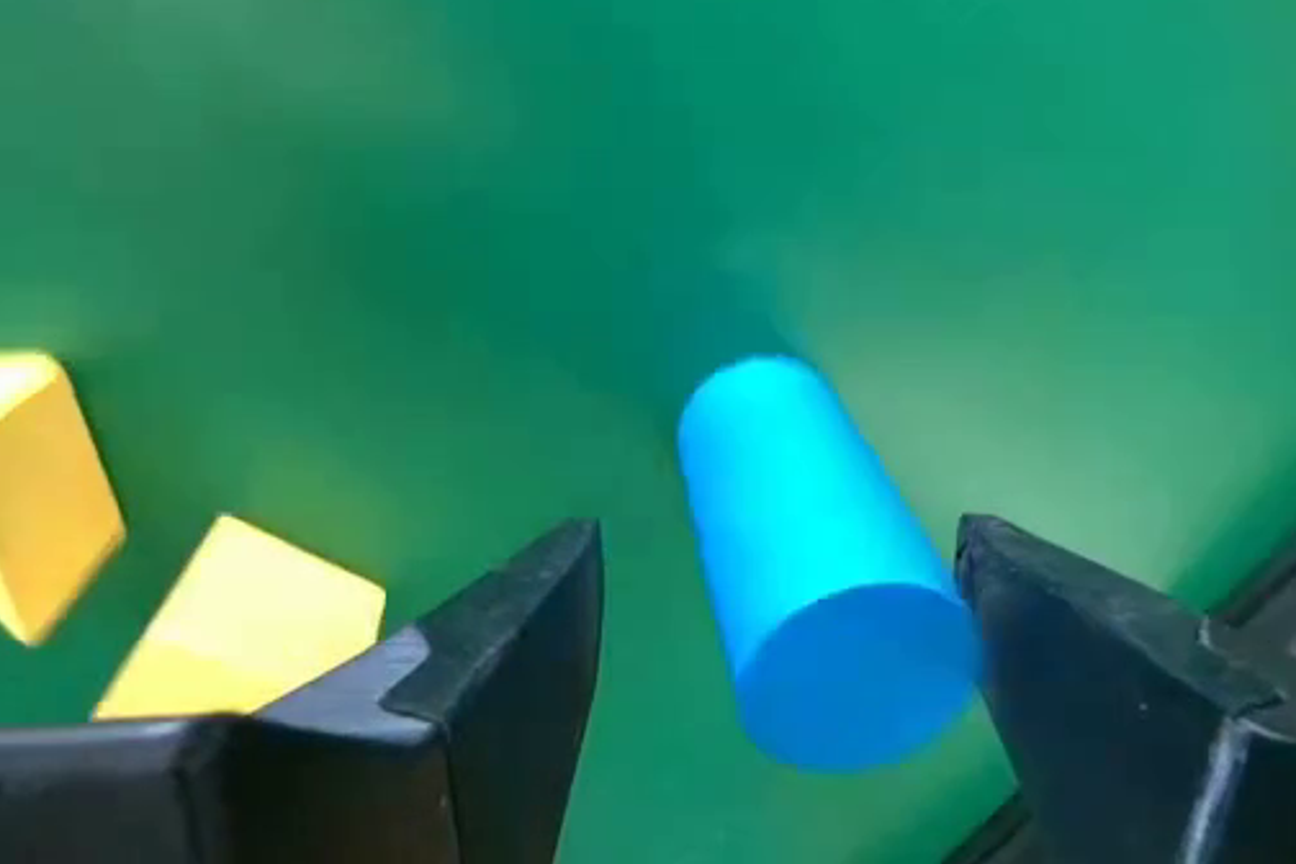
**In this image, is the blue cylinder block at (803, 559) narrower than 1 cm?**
no

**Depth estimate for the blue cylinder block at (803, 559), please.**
9.3 cm

